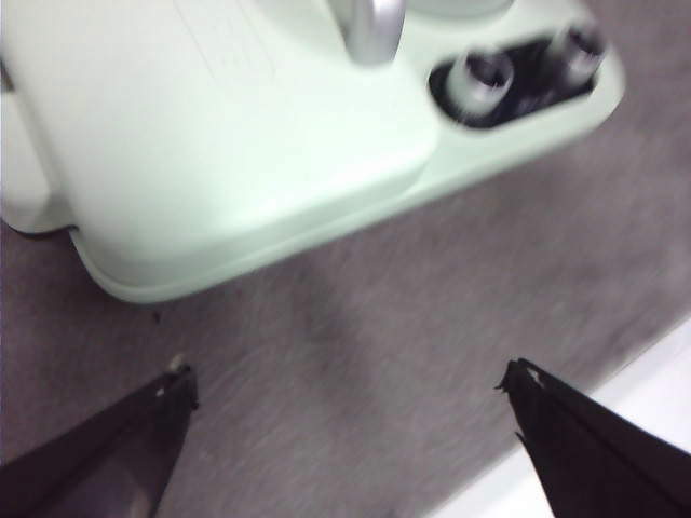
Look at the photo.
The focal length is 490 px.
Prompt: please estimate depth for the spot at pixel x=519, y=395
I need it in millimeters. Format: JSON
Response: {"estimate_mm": 113}

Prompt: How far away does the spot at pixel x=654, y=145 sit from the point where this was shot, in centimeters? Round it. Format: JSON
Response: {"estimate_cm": 41}

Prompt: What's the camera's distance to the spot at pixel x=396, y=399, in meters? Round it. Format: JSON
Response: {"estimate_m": 0.28}

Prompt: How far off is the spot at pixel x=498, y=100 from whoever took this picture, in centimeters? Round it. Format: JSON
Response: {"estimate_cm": 28}

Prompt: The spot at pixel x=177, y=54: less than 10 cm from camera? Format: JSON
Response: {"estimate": false}

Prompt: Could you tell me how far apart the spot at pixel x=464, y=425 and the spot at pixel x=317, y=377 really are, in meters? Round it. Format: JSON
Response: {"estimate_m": 0.09}

